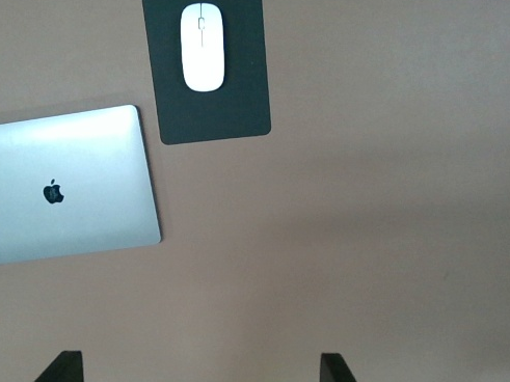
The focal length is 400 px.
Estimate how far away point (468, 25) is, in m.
0.56
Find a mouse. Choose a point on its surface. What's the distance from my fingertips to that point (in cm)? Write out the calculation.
Where the fingertips would meet: pixel (201, 373), depth ≈ 16.4 cm
Mouse: pixel (204, 66), depth ≈ 55.7 cm
Ahead = object depth - fingertip depth = 55.7 - 16.4 = 39.3 cm
Right of the fingertips ≈ -2.1 cm
Down from the fingertips ≈ -27.7 cm
Total distance = √(ahead² + right² + down²) = √(39.3² + (-2.1)² + (-27.7)²) = 48.1 cm
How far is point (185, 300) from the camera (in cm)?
66.4
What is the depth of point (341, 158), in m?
0.60
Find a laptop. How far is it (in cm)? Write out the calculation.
Location: (55, 186)
Edge pixels: (39, 118), (59, 256)
Size in the image = √((59 - 39)² + (256 - 118)²) = 139 px
True size ≈ 21.3 cm
Depth = focal length × true size / size in the image = 400 × 21.3 / 139 = 61.3 cm
